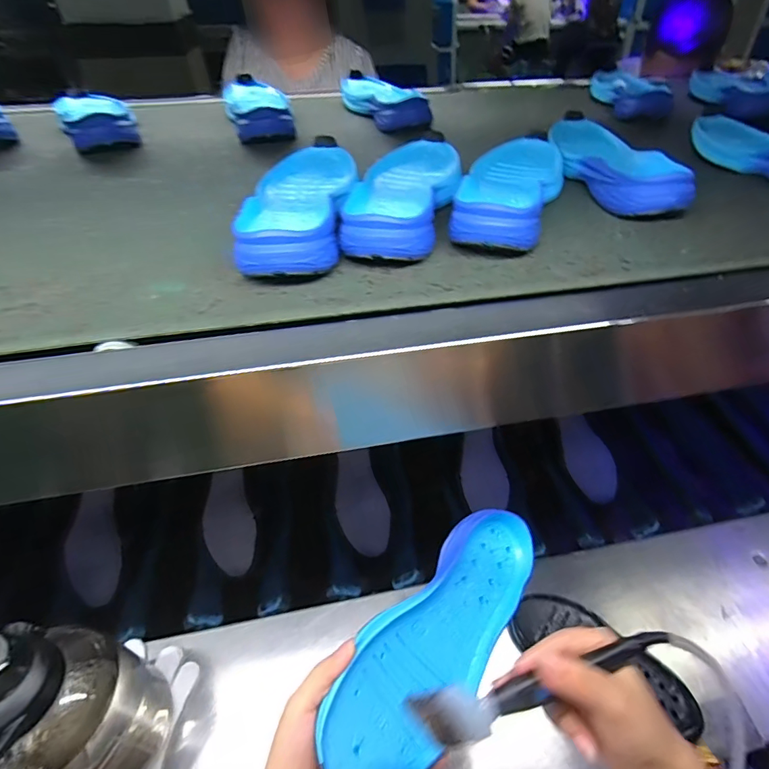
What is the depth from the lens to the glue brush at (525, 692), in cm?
28.4
